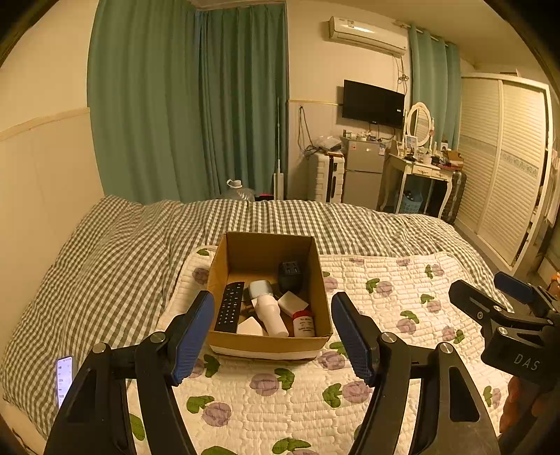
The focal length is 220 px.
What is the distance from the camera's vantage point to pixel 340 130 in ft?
6.554

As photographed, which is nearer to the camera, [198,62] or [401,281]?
[401,281]

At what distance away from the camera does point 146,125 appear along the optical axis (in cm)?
106.8

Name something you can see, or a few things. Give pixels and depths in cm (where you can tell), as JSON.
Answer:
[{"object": "dark television", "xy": [372, 103], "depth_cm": 175.0}, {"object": "lit phone", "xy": [64, 379]}, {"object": "black remote", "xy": [229, 308], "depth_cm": 37.5}, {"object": "small silver fridge", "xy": [362, 173], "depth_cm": 187.3}, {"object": "cardboard box", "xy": [269, 344], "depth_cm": 27.8}, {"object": "white dressing table", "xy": [418, 171], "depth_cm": 171.0}]

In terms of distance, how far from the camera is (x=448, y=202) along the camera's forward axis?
189.5 centimetres

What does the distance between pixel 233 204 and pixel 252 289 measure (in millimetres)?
375

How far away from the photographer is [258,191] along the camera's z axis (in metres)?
2.459

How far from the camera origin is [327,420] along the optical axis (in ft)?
0.717

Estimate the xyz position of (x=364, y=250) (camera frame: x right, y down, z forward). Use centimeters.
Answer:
(24.5, 2.8, 53.1)

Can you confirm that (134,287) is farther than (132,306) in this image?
Yes

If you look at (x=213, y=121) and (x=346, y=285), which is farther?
(x=213, y=121)

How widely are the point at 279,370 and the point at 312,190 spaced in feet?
6.345

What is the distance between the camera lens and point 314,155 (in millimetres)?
1883

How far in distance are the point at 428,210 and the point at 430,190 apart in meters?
0.265

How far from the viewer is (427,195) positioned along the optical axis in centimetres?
215.4

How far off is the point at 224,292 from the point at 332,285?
236 mm

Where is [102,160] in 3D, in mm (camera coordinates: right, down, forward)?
(-830, -386, 764)

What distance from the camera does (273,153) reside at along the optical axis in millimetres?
2235
